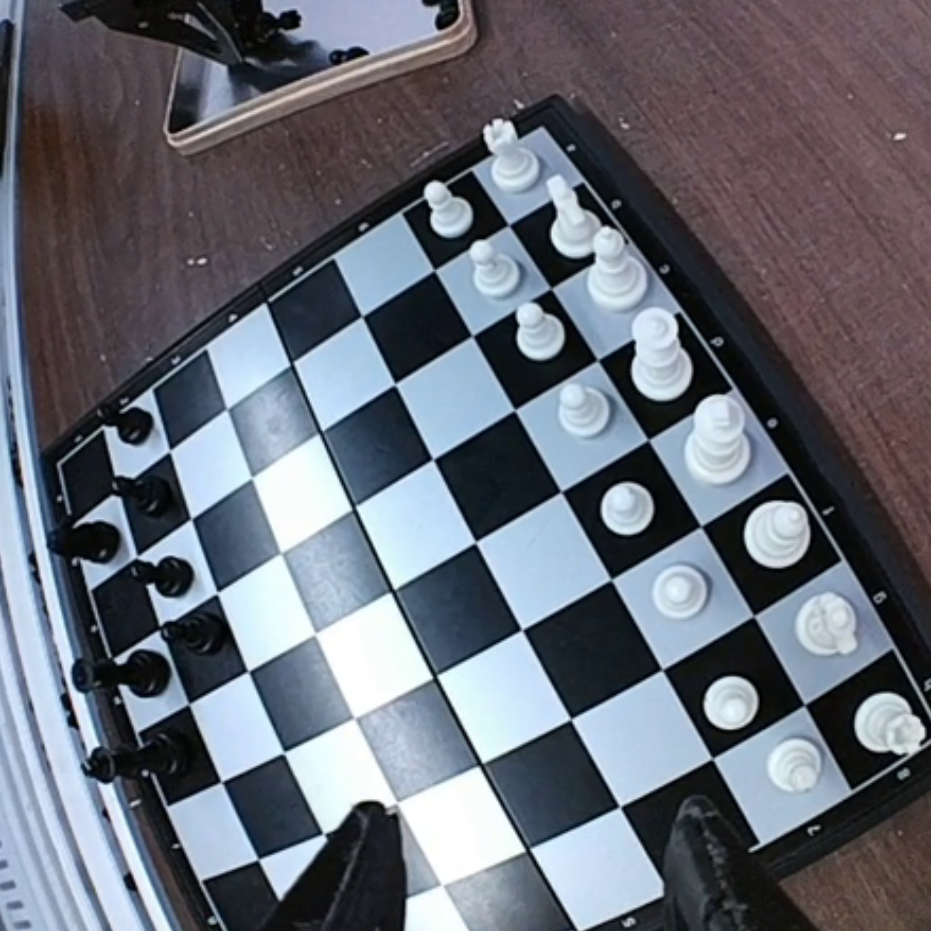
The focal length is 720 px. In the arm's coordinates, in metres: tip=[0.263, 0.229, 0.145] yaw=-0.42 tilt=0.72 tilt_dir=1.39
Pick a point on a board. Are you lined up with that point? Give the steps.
Board: pixel (454, 654)
Where the gripper would land, going straight down: (613, 737)
Error right in the image ≈ -0.049 m
Error up in the image ≈ 0.027 m
Image right, in the arm's axes = (cos(yaw), sin(yaw)) = (cos(-0.42), sin(-0.42)) = (0.913, -0.408)
Image up, in the arm's axes = (-sin(yaw), cos(yaw)) = (0.408, 0.913)
Move = error right × image right + error up × image up = -0.049 × (0.913, -0.408) + 0.027 × (0.408, 0.913) = (-0.034, 0.045) m
New position = tip + move = (0.263, 0.229) + (-0.034, 0.045) = (0.229, 0.274) m
Distance to move = √((-0.034)² + 0.045²) = 0.056 m
Lined up (within 0.02 m)? 0.056 ≥ 0.02, so no
